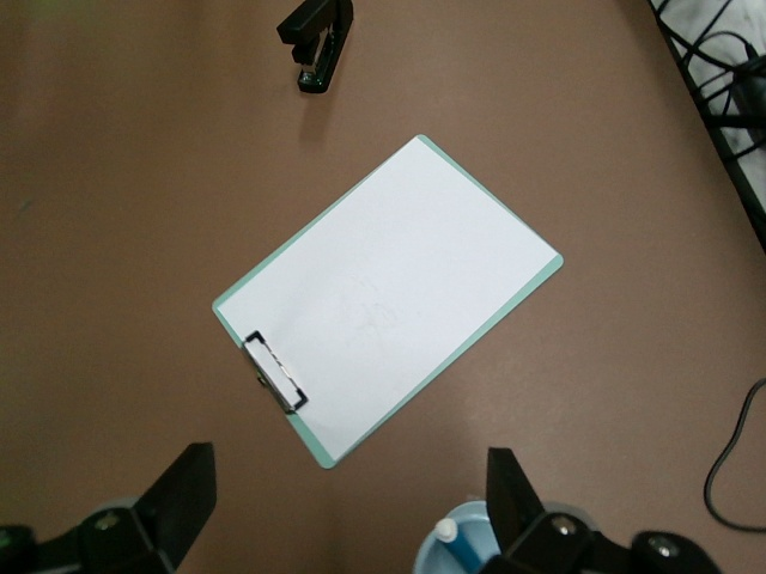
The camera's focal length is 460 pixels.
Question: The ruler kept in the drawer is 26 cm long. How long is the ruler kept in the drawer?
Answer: The ruler is 26 cm long.

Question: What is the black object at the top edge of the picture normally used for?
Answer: Fastening sheets of paper together

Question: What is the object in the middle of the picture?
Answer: It is a clipboard holding white paper.

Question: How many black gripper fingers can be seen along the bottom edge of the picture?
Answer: There are two gripper fingers.

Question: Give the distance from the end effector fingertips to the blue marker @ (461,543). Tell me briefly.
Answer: Distance from the fingertips to the blue marker @ (461,543): 209 millimetres.

